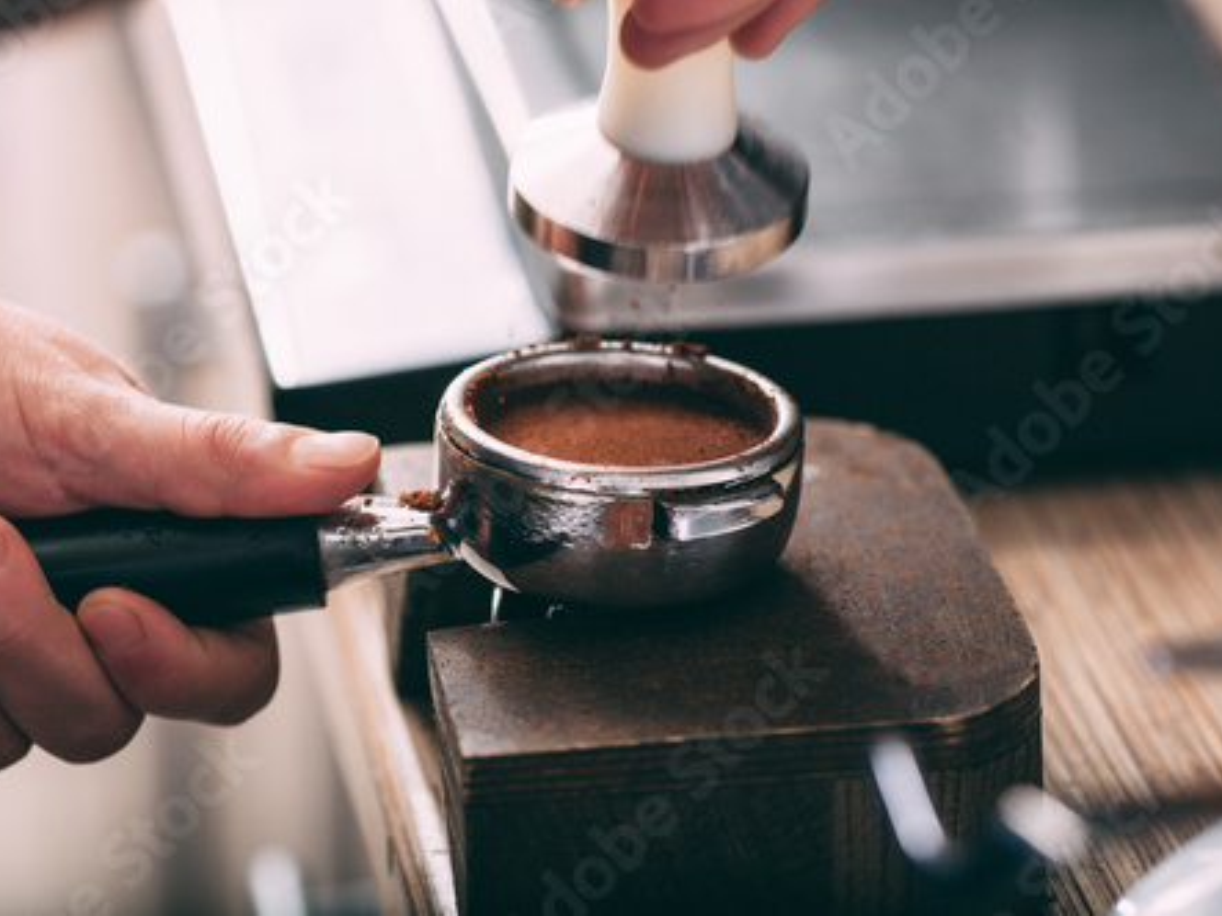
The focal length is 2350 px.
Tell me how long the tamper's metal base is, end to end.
6 cm
